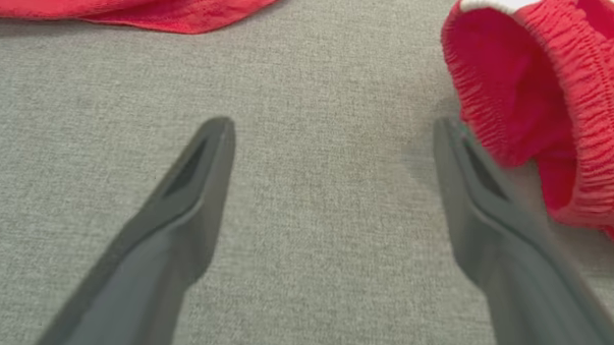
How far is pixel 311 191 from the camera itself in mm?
216

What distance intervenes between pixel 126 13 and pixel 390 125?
0.157 metres

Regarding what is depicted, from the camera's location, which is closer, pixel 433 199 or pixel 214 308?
pixel 214 308

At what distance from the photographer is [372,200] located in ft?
0.710

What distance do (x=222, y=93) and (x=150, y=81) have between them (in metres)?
0.036

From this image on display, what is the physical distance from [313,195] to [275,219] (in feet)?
0.064

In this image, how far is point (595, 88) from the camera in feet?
0.534

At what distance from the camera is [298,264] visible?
0.198 meters

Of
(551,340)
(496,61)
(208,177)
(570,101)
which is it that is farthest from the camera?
(496,61)

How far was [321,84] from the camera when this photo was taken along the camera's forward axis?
0.841 feet

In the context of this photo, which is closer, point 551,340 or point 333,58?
point 551,340

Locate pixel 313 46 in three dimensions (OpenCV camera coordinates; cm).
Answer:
(0.3, -7.2, 27.6)

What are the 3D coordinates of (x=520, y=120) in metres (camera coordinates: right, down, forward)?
(0.093, -0.023, 0.214)

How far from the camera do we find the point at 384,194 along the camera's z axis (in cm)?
21.9

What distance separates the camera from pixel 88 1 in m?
0.255

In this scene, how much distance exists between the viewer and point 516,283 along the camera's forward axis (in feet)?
0.236

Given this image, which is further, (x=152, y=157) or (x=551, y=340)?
(x=152, y=157)

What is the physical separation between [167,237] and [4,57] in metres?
0.225

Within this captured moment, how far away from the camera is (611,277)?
0.207 m

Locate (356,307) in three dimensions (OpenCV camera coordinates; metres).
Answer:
(0.018, 0.049, 0.191)

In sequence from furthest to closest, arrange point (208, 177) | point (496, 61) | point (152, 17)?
point (152, 17), point (496, 61), point (208, 177)

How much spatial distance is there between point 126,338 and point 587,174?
0.160m

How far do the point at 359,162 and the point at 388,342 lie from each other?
0.253 ft
